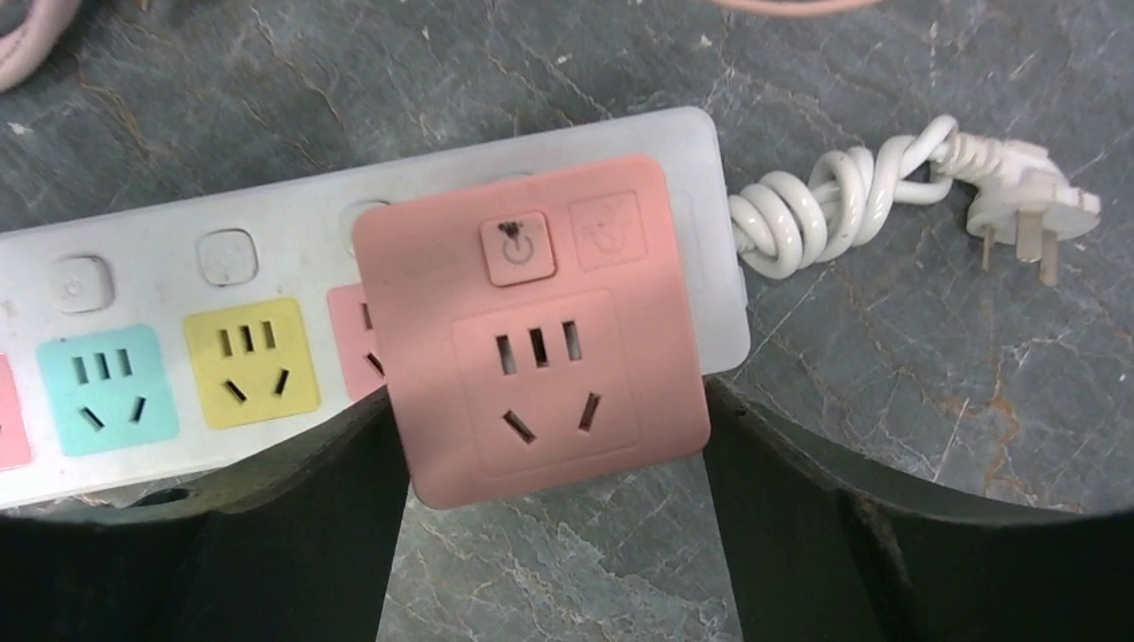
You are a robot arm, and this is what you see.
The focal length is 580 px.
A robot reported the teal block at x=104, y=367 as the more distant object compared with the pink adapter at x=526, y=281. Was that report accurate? yes
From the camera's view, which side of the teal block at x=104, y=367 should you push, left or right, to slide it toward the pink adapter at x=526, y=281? left
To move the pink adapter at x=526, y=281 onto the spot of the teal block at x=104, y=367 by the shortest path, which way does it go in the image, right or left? left
